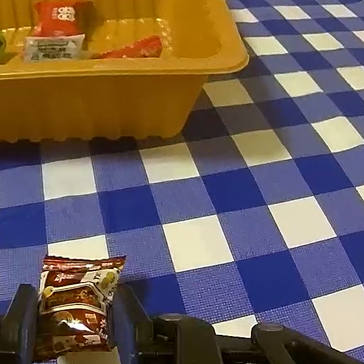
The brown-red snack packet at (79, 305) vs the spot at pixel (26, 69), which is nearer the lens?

The brown-red snack packet at (79, 305)

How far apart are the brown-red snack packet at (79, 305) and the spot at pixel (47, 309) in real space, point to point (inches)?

About 0.4in

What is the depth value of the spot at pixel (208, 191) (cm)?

About 23.4cm

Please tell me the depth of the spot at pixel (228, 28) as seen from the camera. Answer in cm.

About 22.7cm

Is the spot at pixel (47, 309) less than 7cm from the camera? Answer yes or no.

No

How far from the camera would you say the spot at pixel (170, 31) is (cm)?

About 35.2cm

